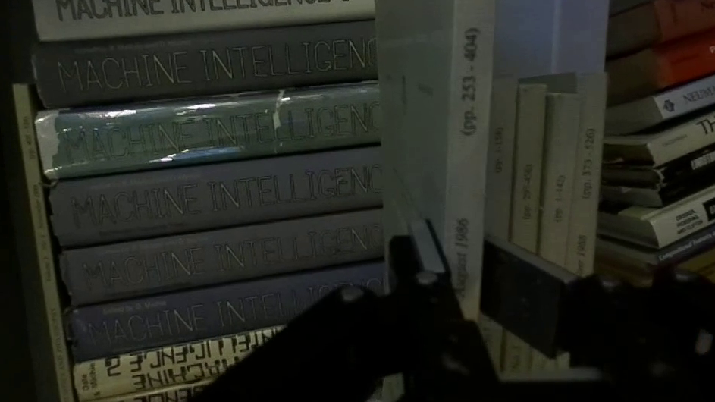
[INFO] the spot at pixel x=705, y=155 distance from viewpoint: 392 mm
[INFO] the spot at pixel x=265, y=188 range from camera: 339 mm
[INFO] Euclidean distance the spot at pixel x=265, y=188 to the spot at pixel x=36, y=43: 160 mm
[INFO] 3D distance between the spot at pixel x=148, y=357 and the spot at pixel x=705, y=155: 429 mm
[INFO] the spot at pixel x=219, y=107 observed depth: 324 mm
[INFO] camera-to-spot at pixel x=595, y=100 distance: 186 mm
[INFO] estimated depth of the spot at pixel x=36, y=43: 306 mm
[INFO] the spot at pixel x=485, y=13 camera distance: 124 mm
